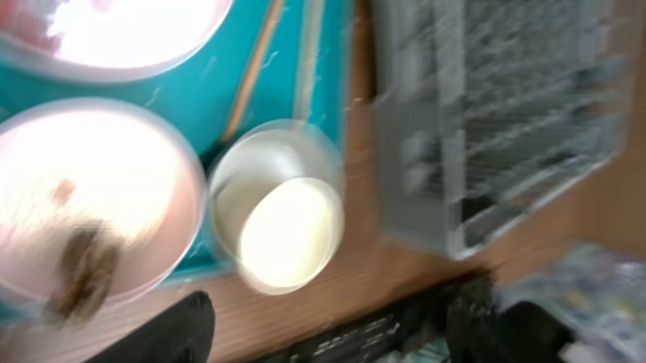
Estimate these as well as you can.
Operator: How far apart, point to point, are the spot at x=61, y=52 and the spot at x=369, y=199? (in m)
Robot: 0.300
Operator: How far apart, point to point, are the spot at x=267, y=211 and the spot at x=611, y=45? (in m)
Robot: 0.664
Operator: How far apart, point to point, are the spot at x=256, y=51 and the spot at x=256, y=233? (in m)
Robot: 0.156
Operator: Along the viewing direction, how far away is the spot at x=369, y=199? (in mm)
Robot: 404
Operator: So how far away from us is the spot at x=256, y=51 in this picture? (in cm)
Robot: 29.6
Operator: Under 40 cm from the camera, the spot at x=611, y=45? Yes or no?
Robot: no
